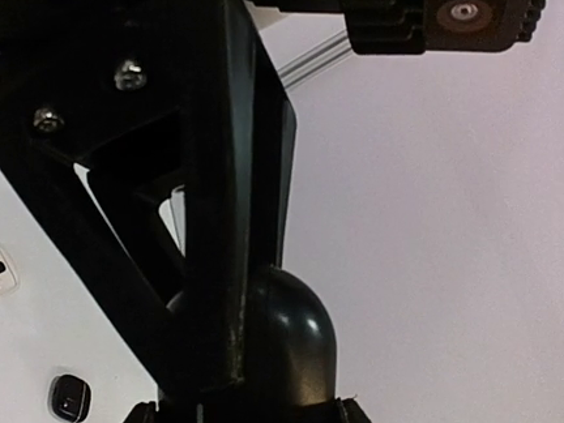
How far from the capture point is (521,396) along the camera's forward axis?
1.582 feet

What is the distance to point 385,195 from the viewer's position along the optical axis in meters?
0.632

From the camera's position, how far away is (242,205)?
0.079 metres

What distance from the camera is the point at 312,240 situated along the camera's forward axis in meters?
0.670

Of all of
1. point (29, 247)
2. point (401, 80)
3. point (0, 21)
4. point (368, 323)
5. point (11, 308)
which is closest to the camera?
point (0, 21)

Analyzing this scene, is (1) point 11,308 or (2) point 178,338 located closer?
(2) point 178,338

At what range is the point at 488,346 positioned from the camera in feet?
1.703

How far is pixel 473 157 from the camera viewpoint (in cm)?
58.3

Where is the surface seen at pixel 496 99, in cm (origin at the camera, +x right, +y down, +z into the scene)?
(31.3, -15.6, 58.1)

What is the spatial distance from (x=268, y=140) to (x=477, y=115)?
56.4cm

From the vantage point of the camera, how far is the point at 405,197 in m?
0.618

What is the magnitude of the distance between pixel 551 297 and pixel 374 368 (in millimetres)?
256

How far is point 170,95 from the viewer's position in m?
0.080

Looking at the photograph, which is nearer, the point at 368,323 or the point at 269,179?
the point at 269,179

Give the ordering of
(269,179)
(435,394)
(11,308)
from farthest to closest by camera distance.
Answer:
(435,394) > (11,308) > (269,179)

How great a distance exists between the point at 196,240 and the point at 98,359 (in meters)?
0.510

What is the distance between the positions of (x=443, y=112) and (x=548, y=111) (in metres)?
0.159

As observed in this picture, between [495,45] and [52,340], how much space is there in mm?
513

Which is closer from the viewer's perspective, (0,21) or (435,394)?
(0,21)

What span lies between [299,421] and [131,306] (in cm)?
4.0

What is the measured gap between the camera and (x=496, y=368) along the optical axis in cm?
50.6

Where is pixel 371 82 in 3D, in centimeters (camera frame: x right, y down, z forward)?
(14.5, -20.3, 68.3)

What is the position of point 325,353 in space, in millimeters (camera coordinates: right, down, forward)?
(9, 28, 85)
